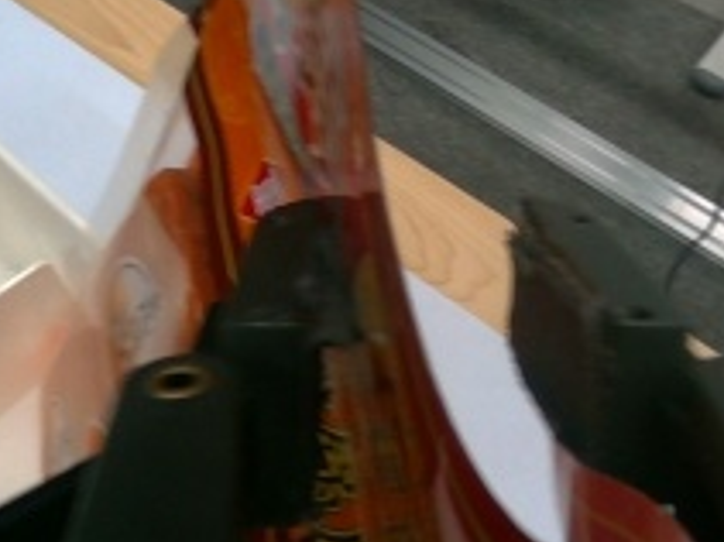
[request] I need the actual distance from the spot at 502,200 to the spot at 18,152, not the on-screen one.
[reply] 886mm.
[request] Work out how far the spot at 598,173 is from the camera's viewpoint.
[reply] 1173mm.
[request] At what distance from the camera does the spot at 18,152 appear?
[reply] 348mm.
[request] how far away is the spot at 718,375 from the camera in this shot
[reply] 72mm.
